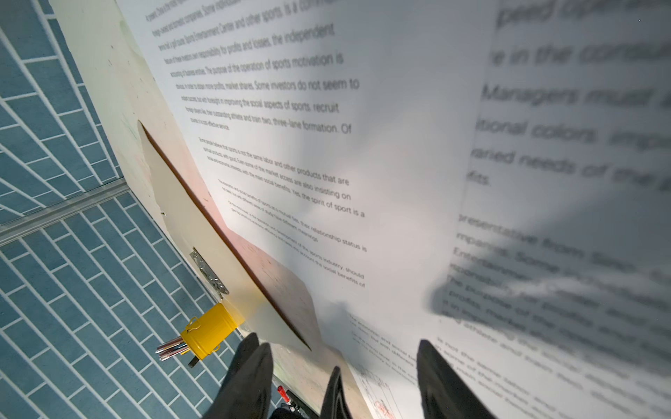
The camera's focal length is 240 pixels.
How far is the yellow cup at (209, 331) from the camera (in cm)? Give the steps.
Physical size ≈ 8.9 cm
Opposite edges: (199, 317), (219, 344)
Apparent size = √((219 - 199)² + (344 - 317)²) = 34 px
Depth = focal length × physical size / apparent size = 240 × 8.9 / 34 = 62.8 cm
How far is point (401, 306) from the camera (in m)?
0.11
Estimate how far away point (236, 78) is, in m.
0.10
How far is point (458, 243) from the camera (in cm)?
7.5
